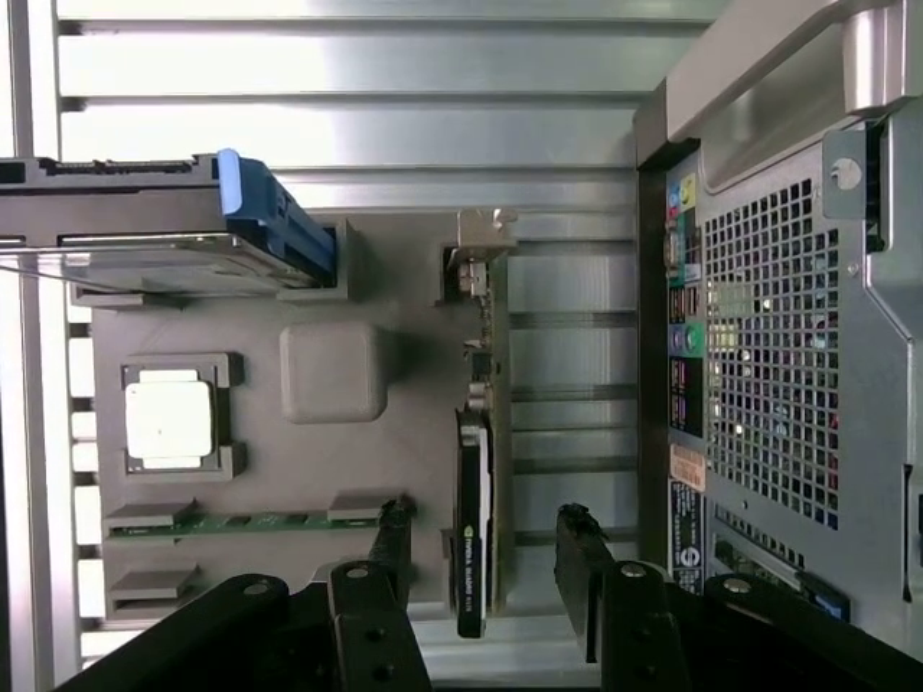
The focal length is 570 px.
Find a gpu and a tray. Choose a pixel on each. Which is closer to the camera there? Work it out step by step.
Gpu: at (473, 490), depth ≈ 22.7 cm
Tray: at (332, 372), depth ≈ 16.0 cm
Comparison: 16.0 < 22.7
Closer: tray
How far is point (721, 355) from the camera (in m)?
0.239
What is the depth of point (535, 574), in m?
0.311
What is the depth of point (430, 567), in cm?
30.2
